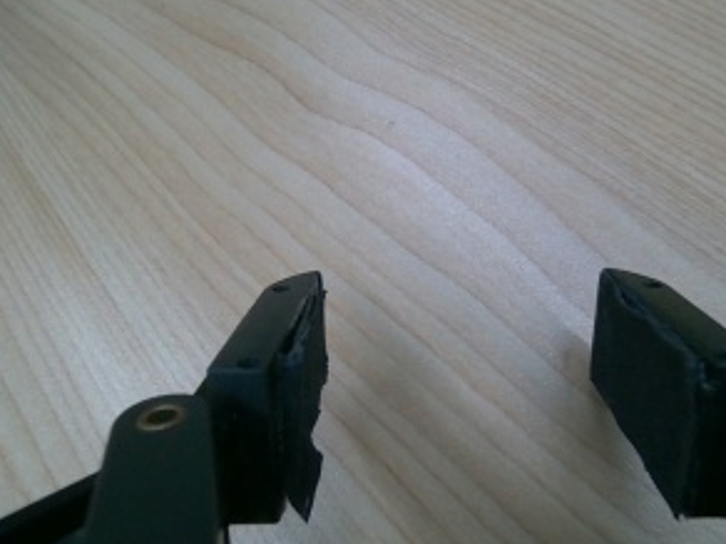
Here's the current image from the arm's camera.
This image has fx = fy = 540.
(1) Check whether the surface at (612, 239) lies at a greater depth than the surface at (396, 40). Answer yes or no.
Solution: No
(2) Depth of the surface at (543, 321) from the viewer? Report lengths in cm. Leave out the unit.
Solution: 11.4
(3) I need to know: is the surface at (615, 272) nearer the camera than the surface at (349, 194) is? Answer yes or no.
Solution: Yes
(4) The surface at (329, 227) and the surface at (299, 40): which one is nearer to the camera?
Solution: surface at (329, 227)
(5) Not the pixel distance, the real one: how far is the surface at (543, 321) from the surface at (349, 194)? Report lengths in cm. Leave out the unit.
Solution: 5.7
